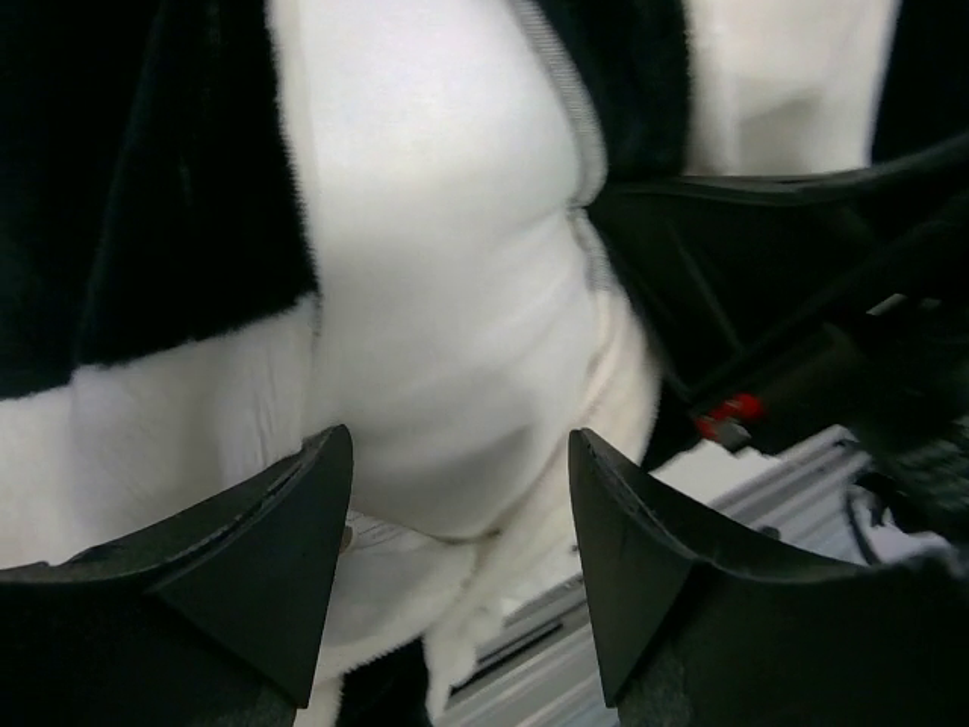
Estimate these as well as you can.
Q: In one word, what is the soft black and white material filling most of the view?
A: Fabric
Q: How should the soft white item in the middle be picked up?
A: Pinch a loose fold or edge and lift gently so it doesn't snag or tear.
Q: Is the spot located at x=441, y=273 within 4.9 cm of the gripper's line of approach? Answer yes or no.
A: Yes
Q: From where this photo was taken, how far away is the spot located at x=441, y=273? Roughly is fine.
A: Approx. 15 cm
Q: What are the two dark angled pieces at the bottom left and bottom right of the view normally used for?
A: They are used to grip and hold things.
